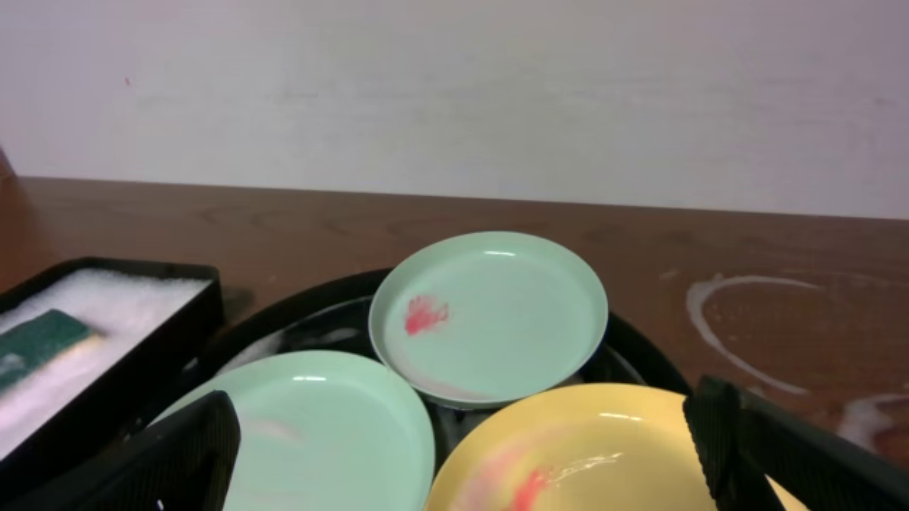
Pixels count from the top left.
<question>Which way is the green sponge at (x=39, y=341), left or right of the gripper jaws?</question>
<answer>I'd say left.</answer>
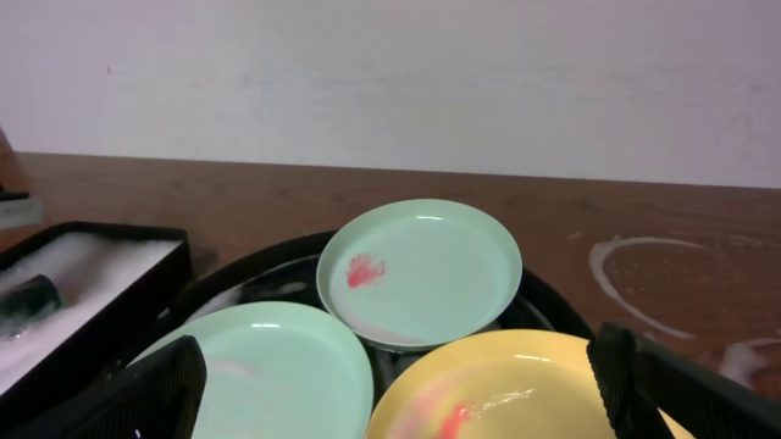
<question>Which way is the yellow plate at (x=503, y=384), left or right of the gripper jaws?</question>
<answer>I'd say right.</answer>
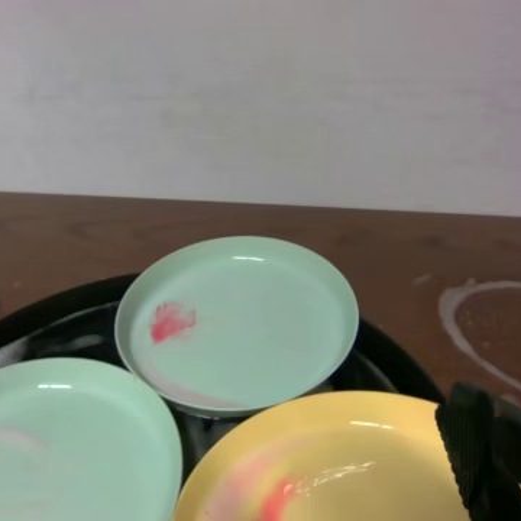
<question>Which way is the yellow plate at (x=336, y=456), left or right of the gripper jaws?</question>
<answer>I'd say right.</answer>
